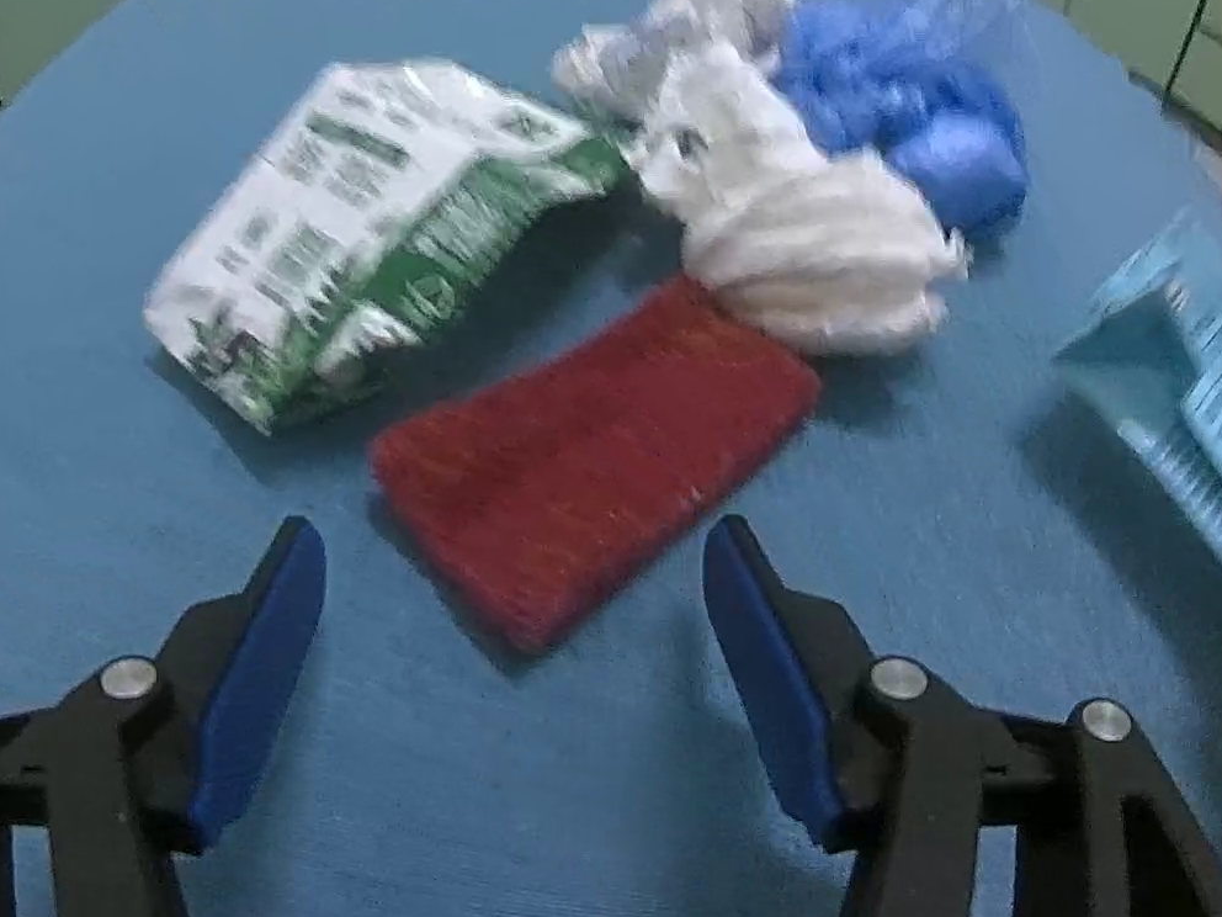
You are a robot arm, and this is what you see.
Comparing the blue plastic bag at (x=919, y=95) with the white plastic bag at (x=784, y=206), the object at greater depth is the blue plastic bag.
The camera sees the red cloth at a depth of 14 cm.
For the red cloth, the width is 4 cm.
The distance between the lens and the blue-covered bench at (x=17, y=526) is 14 cm.
Straight-line distance, the blue plastic bag at (x=919, y=95) to the red cloth at (x=599, y=465): 15 cm.
